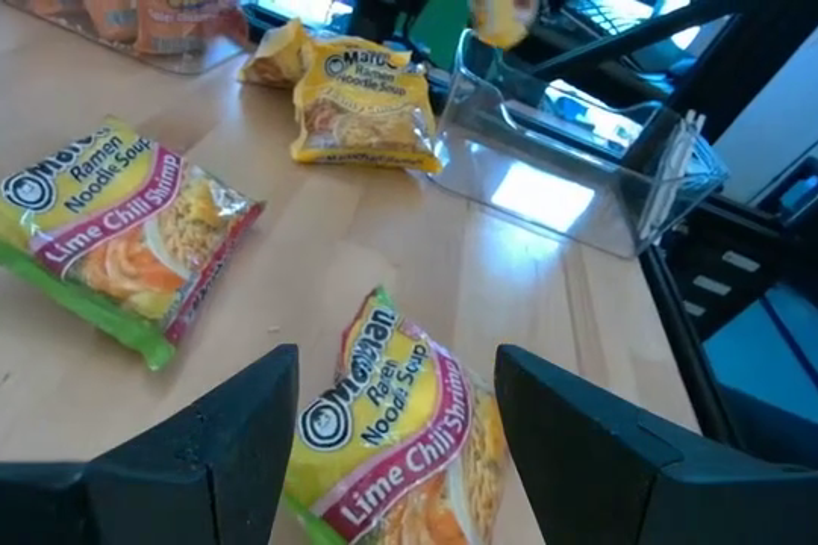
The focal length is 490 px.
Query: The lime packet at [384, 415] within 150 mm of the fingers' ends? Answer yes or no.
Result: Yes.
